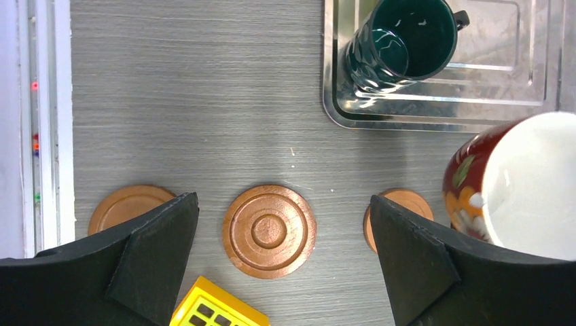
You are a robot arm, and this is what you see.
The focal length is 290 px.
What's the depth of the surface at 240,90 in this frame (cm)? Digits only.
34.0
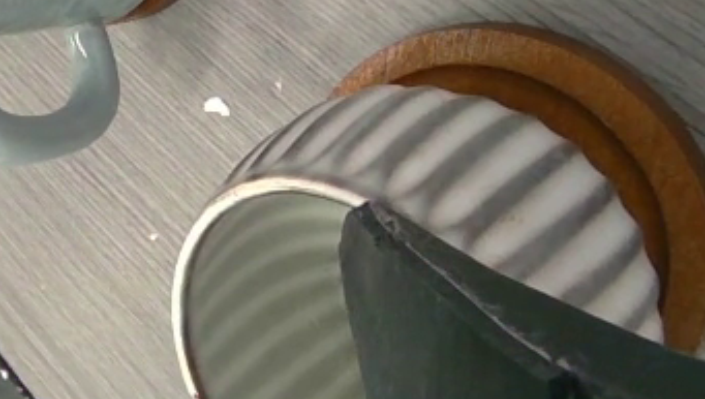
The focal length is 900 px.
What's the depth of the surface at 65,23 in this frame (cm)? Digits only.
26.1
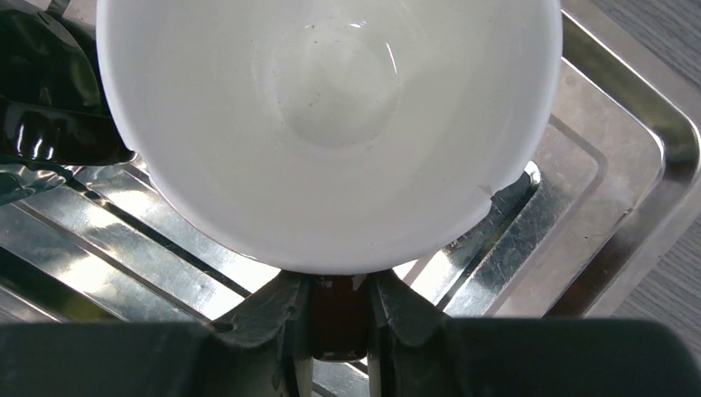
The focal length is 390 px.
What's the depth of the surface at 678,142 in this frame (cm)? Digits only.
18.0
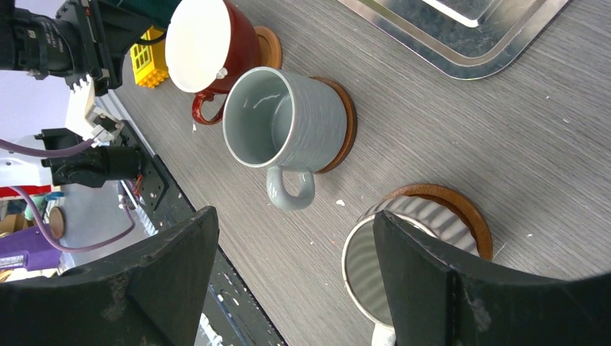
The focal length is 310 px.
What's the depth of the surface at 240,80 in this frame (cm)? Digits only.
29.4
